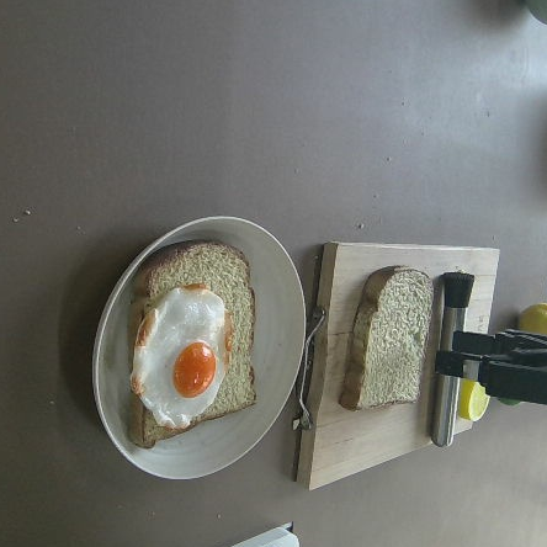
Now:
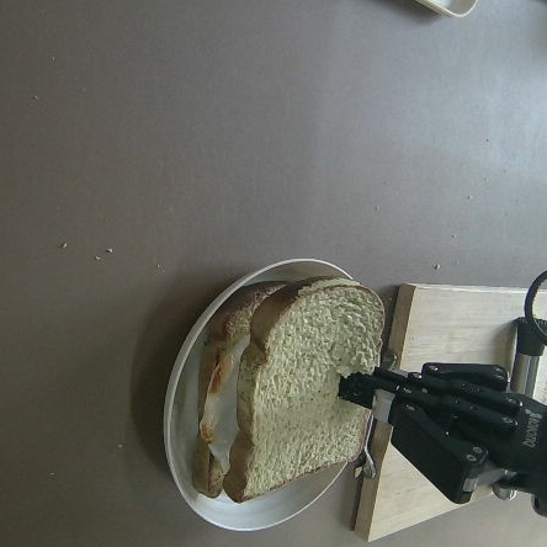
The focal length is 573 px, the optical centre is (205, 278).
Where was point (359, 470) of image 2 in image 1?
[296, 422]
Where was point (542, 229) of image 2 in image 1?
[464, 189]
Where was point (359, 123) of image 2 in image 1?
[272, 88]
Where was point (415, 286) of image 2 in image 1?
[338, 244]
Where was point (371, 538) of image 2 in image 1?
[312, 487]
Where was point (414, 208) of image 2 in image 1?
[334, 170]
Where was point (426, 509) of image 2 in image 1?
[366, 458]
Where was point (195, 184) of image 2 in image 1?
[110, 147]
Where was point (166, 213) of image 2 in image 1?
[83, 176]
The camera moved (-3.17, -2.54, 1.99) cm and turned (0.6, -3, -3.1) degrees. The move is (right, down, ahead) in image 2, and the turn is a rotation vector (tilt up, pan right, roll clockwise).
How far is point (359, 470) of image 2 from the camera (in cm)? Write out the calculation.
Match in image 1: (296, 422)
Lens distortion: small
With the camera's turn undone = (296, 422) rotated by (-0.6, 3, 3.1) degrees = (319, 435)
Parallax in x = 319 − 359 = -40 px
Pixels from centre = 319 − 205 = 114 px
Depth = (focal length × move right − pixels from centre × move ahead) ÷ parallax = (573 × (-3.17) − 114 × 1.99) ÷ (-40) = (-1816.41 − 226.86) ÷ (-40) = -2043.27 ÷ (-40) = 51.1 cm
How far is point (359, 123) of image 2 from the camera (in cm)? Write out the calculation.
Match in image 1: (272, 88)
Lens distortion: small
With the camera's turn undone = (272, 88) rotated by (-0.6, 3, 3.1) degrees = (312, 98)
Parallax in x = 312 − 359 = -47 px
Pixels from centre = 312 − 205 = 107 px
Depth = (focal length × move right − pixels from centre × move ahead) ÷ parallax = (573 × (-3.17) − 107 × 1.99) ÷ (-47) = (-1816.41 − 212.93) ÷ (-47) = -2029.34 ÷ (-47) = 43.2 cm
